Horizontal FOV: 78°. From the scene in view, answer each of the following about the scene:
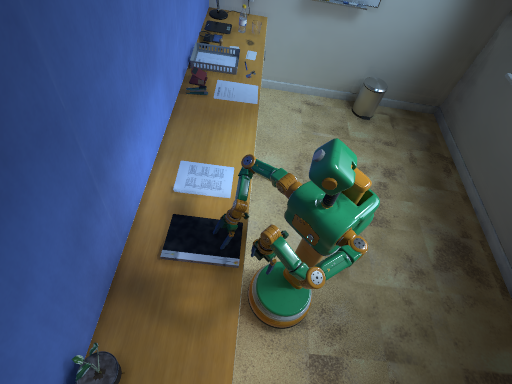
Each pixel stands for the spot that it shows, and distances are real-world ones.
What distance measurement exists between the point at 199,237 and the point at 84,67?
2.816 feet

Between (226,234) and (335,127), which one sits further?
(335,127)

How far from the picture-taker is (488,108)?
288.4 centimetres

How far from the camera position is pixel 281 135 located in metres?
3.122

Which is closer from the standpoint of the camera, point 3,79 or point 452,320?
point 3,79

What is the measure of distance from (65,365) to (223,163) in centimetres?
115.5

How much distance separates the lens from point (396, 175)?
3.004 m

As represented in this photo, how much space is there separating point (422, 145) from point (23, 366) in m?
3.560

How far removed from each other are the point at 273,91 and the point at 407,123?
60.24 inches

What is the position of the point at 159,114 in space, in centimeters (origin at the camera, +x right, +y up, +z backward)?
(-52.8, 42.4, -173.0)

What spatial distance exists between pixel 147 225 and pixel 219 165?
524 millimetres

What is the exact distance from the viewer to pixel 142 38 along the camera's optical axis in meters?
1.314

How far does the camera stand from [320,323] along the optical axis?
2.090m

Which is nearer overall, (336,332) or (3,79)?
(3,79)

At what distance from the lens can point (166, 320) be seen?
4.186ft

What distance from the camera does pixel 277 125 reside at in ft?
10.507

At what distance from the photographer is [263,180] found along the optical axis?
2.750 meters

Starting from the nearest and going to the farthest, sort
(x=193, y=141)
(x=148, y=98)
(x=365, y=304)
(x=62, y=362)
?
(x=62, y=362)
(x=148, y=98)
(x=193, y=141)
(x=365, y=304)

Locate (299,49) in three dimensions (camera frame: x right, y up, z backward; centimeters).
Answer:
(43.8, 143.6, -318.7)

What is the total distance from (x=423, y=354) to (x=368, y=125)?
2.225m

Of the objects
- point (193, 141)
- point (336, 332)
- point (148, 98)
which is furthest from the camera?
point (336, 332)

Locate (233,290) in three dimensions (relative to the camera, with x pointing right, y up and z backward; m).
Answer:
(-0.098, -0.431, -1.384)

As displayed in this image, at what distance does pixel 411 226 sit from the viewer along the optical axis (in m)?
2.667
